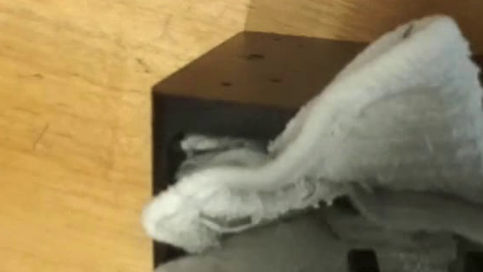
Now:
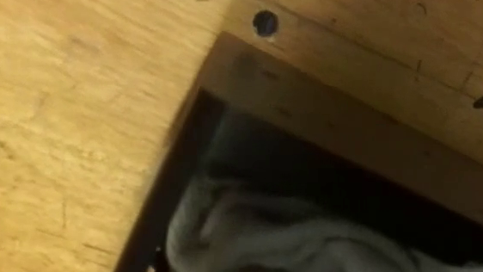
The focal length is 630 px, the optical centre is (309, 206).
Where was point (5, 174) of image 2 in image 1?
[144, 86]
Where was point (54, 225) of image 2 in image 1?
hidden
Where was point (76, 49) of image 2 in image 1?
out of view
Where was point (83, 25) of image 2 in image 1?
out of view
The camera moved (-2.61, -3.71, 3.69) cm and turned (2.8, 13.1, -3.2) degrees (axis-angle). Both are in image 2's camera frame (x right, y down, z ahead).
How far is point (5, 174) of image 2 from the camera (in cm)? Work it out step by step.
In image 1: (144, 86)
Lens distortion: small
Without the rotation = (144, 86) rotated by (-2.8, -13.1, 3.2) degrees = (-13, 94)
Shift in y = 94 - 174 = -80 px
Pixels from centre = 94 - 206 = -112 px
Depth = (focal length * move down - pixels from centre * move ahead) / shift = (630 * (-3.71) - (-112) * 3.69) / (-80) = (-2337.3 - (-413.28)) / (-80) = -1924.02 / (-80) = 24.1 cm
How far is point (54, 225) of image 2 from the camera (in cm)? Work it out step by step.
In image 1: hidden, so can't triangulate
Estimated depth ~ 25.1 cm
